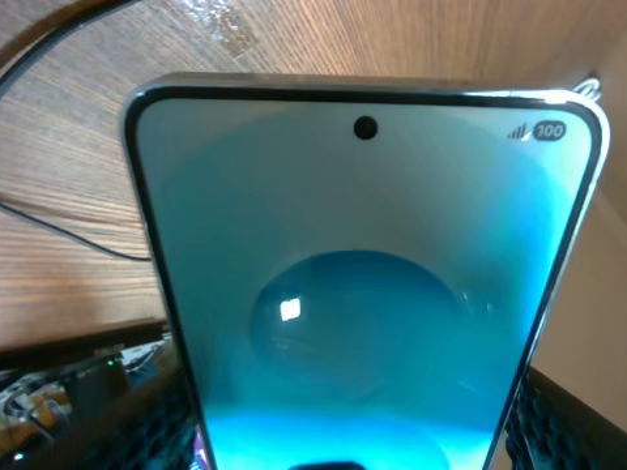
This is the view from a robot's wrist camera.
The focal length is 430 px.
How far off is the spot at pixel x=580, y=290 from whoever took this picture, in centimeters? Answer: 82 cm
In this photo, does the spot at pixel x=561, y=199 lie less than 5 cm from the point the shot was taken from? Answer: No
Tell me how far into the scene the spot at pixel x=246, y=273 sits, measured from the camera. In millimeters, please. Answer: 76 mm
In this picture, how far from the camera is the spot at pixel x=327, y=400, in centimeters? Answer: 9 cm
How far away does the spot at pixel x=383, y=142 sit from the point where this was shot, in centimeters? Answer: 6 cm
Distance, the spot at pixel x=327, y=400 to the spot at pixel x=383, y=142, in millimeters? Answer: 57 mm
